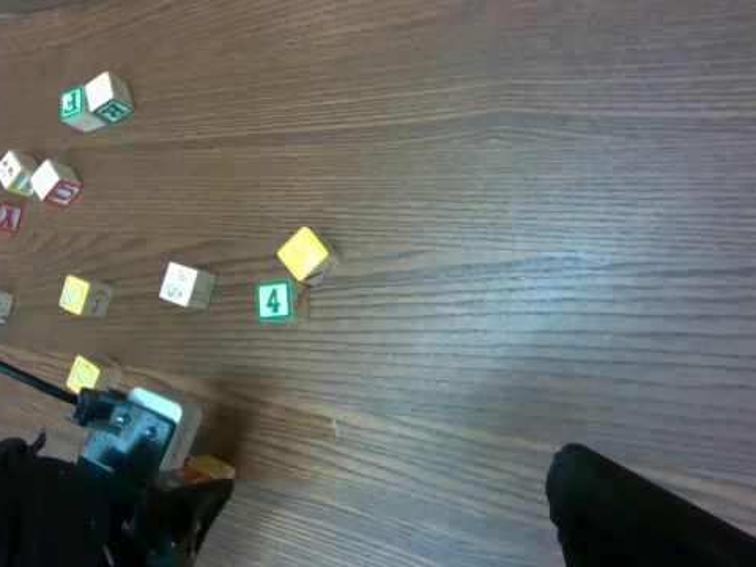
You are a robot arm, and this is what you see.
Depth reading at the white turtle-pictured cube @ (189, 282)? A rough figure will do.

41 centimeters

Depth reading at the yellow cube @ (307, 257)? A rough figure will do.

37 centimeters

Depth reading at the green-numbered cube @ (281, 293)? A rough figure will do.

37 centimeters

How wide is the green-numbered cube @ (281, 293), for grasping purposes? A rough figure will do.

3 centimeters

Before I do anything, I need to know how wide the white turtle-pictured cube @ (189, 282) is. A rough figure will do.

4 centimeters

